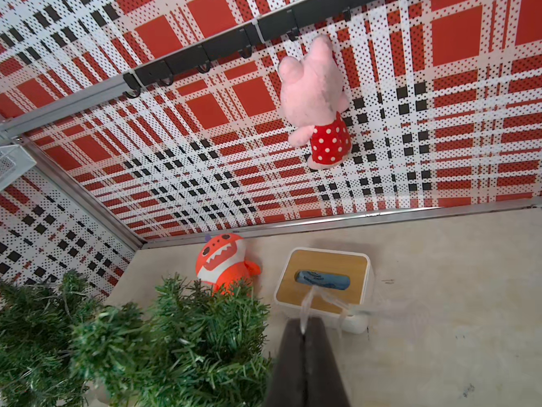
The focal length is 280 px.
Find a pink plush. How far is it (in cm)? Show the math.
Position in the image: (314, 101)
Endpoints: (303, 60), (327, 167)
Apparent size = sqrt((327 - 303)**2 + (167 - 60)**2) = 110 px
Physical size ~ 17.4 cm
Depth = focal length * physical size / apparent size = 280 * 17.4 / 110 = 44.3 cm
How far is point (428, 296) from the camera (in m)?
0.512
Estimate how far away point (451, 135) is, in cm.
54.8
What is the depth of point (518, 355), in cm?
41.1
